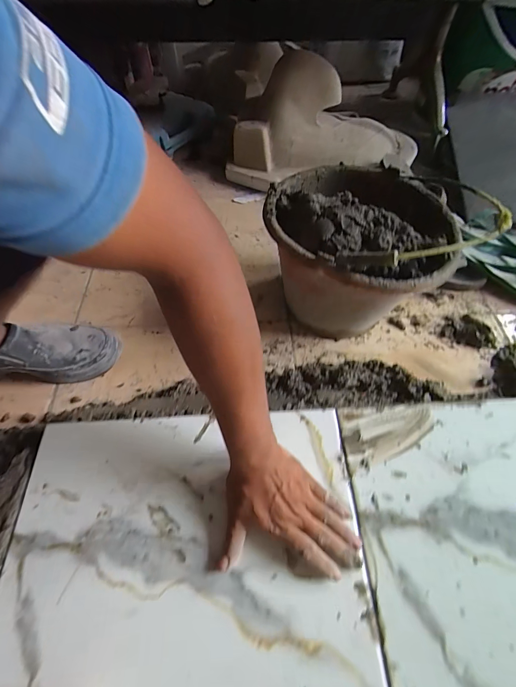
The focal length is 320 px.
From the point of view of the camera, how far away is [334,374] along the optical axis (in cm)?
53.1

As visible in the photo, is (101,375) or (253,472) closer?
(253,472)

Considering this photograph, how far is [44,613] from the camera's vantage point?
334 mm

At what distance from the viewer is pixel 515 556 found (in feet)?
1.194

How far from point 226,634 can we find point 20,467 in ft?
1.045

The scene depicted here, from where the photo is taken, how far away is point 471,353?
0.588m

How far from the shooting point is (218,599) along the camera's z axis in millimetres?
340

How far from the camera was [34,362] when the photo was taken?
49.4cm

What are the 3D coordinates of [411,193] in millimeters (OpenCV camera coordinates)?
(249, -243, 524)

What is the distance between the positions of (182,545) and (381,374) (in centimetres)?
37.5

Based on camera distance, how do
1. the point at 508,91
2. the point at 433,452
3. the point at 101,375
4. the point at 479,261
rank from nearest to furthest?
the point at 433,452, the point at 101,375, the point at 479,261, the point at 508,91

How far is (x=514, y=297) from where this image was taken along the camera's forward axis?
2.198 feet

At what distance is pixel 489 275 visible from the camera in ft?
2.181

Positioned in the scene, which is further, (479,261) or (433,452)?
(479,261)

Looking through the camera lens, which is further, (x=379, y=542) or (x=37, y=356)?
(x=37, y=356)

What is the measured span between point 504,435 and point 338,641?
32.9 cm

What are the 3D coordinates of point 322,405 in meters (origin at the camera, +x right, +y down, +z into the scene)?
(0.093, 0.090, 0.468)

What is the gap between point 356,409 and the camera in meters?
0.456

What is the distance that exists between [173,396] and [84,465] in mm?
151

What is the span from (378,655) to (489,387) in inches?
16.82

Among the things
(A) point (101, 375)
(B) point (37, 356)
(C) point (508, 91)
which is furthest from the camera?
(C) point (508, 91)

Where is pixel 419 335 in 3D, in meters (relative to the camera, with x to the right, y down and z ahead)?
(0.304, -0.015, 0.607)

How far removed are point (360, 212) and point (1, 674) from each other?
2.143 ft
